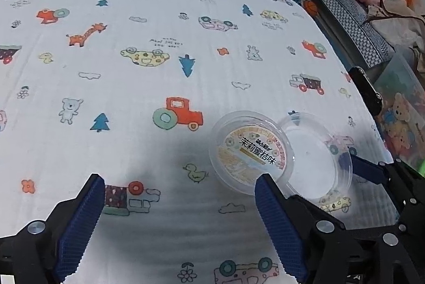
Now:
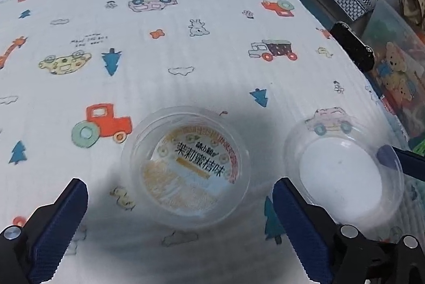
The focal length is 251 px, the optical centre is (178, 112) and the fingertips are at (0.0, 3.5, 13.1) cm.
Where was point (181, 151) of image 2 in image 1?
[244, 143]
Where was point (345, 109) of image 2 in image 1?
[353, 139]
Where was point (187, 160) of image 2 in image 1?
[248, 151]
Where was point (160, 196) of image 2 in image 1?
[232, 171]
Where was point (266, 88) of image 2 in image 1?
[300, 111]
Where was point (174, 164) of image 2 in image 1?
[238, 152]
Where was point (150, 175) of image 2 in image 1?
[222, 156]
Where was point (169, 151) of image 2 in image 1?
[235, 143]
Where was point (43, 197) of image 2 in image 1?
[124, 163]
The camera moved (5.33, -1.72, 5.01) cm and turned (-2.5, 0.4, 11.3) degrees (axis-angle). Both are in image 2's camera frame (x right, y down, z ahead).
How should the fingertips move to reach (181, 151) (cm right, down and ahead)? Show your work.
Match in image 1: (244, 143)
Lens distortion: small
Without the rotation = (244, 143) rotated by (2.5, -0.4, -11.3) degrees = (246, 119)
Disparity in x = 246 − 181 = 65 px
Pixels from centre = 246 − 178 = 68 px
Depth = (focal length × move right − pixels from centre × move ahead) ÷ disparity = (251 × 5.33 − 68 × 5.01) ÷ 65 = (1337.83 − 340.68) ÷ 65 = 997.15 ÷ 65 = 15.3 cm
Right of the camera = (x − centre x) × depth ÷ focal length = (181 − 178) × 15.3 ÷ 251 = 0.2 cm
Down from the camera = (y − centre y) × depth ÷ focal length = (151 − 112) × 15.3 ÷ 251 = 2.4 cm
From the fingertips = (right, down, depth) − fingertips = (0.2, 2.4, 15.3) − (0.0, 3.5, 13.1) = (0.2, -1.1, 2.2) cm
Would the fingertips close on that exact spot? no
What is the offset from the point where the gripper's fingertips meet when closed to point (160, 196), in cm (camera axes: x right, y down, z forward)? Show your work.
Match in image 1: (232, 171)
Lens distortion: small
Without the rotation = (232, 171) rotated by (2.5, -0.4, -11.3) degrees = (239, 148)
Disparity in x = 239 − 160 = 79 px
Pixels from centre = 239 − 178 = 61 px
Depth = (focal length × move right − pixels from centre × move ahead) ÷ disparity = (251 × 5.33 − 61 × 5.01) ÷ 79 = (1337.83 − 305.61) ÷ 79 = 1032.22 ÷ 79 = 13.1 cm
Right of the camera ≈ -0.9 cm
Down from the camera ≈ 4.5 cm
From the fingertips = (right, down, depth) − fingertips = (-0.9, 4.5, 13.1) − (0.0, 3.5, 13.1) = (-0.9, 1.0, 0.0) cm
Would the fingertips close on that exact spot? yes
